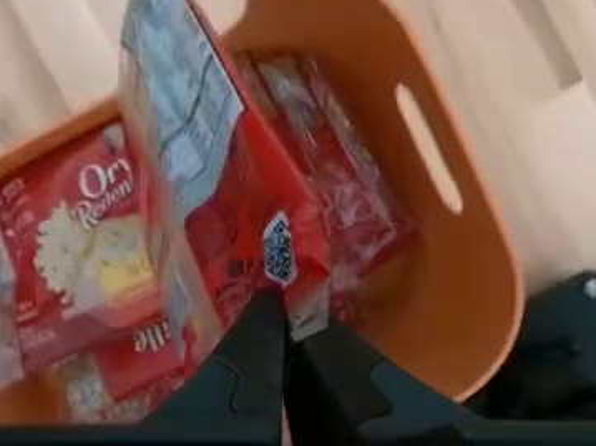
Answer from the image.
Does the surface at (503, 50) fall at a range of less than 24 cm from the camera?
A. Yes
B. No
B.
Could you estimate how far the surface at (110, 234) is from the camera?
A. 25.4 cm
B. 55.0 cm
A.
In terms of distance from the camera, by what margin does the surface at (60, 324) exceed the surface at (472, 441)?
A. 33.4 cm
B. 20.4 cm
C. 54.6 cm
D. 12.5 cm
B.
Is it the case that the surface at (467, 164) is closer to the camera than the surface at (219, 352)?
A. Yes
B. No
B.
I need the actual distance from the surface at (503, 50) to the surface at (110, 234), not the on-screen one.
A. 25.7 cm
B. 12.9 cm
A.
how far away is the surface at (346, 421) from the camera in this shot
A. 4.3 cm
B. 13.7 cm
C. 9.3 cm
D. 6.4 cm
D.
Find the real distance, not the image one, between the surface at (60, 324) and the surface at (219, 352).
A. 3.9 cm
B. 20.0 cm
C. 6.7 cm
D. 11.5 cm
B.
